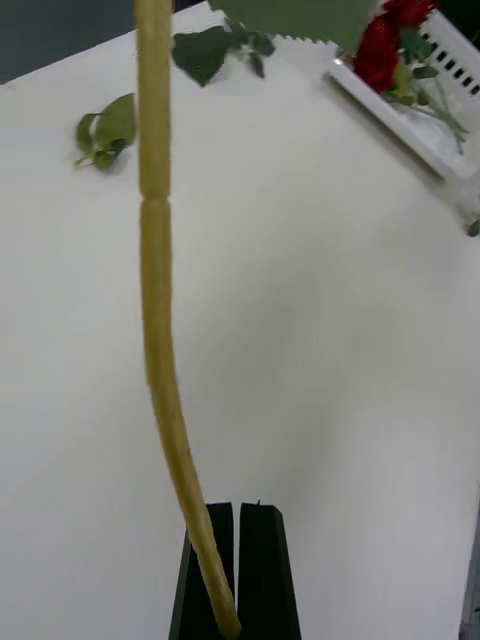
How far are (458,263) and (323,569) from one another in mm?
529

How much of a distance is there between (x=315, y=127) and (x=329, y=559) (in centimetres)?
60.0

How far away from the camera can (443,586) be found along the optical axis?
40.9cm

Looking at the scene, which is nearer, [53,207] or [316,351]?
[53,207]

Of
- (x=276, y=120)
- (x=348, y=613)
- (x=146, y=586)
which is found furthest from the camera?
(x=276, y=120)

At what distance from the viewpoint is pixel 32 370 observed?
322 mm

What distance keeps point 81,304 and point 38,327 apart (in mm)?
42

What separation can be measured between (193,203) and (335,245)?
0.205m

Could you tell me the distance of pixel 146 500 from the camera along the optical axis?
1.053 ft

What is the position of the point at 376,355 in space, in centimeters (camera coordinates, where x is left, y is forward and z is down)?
(-17.5, 49.4, 4.5)

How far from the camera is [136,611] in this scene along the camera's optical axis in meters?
0.289

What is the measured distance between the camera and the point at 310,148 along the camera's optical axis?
60.1cm

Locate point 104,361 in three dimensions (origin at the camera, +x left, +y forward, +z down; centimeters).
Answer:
(11.9, 34.9, 3.7)

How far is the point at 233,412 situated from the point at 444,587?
29.5 centimetres

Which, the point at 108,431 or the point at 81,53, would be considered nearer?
the point at 108,431

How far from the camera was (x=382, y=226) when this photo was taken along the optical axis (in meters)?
0.604

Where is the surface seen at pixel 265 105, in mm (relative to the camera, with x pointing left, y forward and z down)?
(-42, 595, -328)

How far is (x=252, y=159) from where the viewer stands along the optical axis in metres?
0.535

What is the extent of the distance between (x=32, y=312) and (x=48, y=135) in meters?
0.205

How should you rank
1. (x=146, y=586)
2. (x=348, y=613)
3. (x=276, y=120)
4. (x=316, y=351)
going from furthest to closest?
(x=276, y=120) → (x=316, y=351) → (x=348, y=613) → (x=146, y=586)

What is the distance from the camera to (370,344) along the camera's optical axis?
19.53 inches

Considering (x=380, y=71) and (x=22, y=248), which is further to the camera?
(x=380, y=71)

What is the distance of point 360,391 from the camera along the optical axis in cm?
46.1
